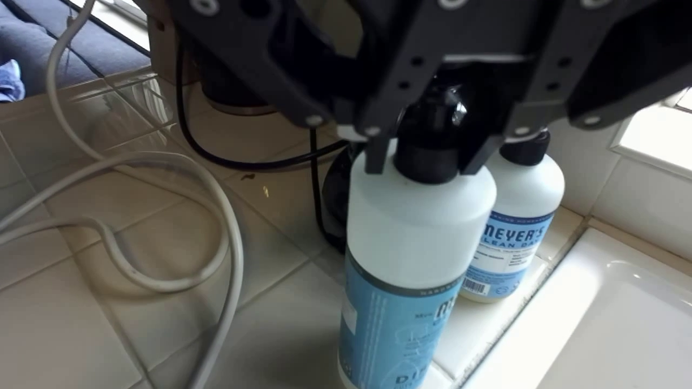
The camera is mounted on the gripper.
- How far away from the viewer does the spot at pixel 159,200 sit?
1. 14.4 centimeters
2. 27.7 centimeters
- 2
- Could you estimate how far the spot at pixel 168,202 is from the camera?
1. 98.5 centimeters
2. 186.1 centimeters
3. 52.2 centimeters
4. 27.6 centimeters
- 4
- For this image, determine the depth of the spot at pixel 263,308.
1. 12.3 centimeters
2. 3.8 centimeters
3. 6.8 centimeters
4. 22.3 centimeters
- 4
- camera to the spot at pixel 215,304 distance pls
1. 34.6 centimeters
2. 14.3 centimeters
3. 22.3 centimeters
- 3
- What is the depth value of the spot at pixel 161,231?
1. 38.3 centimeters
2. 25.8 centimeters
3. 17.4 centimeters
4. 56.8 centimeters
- 2
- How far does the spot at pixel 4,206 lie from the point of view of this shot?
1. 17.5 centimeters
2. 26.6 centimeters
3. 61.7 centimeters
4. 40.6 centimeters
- 2
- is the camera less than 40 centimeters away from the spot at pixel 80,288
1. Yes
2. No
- 1
